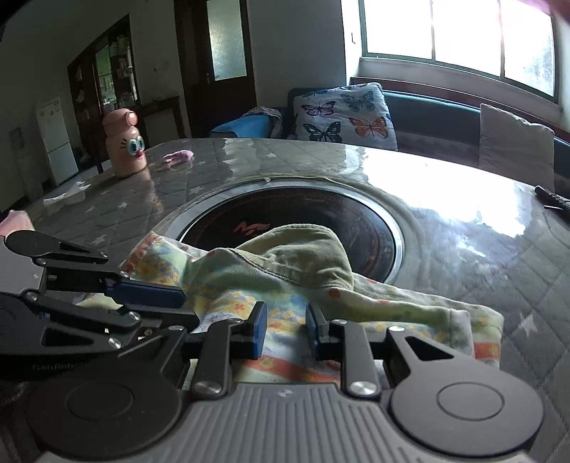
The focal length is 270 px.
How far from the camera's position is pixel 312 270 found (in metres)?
0.18

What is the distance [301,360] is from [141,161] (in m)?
0.56

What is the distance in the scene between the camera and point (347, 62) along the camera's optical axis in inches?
61.73

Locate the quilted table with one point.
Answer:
(463, 256)

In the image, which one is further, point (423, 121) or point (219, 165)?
point (423, 121)

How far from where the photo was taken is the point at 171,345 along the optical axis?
0.07 meters

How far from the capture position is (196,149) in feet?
1.92

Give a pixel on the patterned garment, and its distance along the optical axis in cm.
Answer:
[285, 271], 18.8 cm

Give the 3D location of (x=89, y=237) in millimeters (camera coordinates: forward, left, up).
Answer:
(302, 280, 14)

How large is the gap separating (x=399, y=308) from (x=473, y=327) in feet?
0.18

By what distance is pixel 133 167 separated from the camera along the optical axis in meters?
0.49

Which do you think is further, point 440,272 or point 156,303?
point 440,272

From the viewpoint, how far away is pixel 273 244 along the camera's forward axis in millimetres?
233

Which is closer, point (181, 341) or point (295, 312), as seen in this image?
point (181, 341)

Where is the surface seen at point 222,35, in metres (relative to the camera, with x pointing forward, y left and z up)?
(2.034, 0.663, 2.204)

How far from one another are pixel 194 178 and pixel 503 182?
1.897ft

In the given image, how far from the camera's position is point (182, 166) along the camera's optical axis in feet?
1.61

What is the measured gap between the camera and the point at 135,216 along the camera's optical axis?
335 millimetres

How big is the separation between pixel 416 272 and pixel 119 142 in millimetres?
581
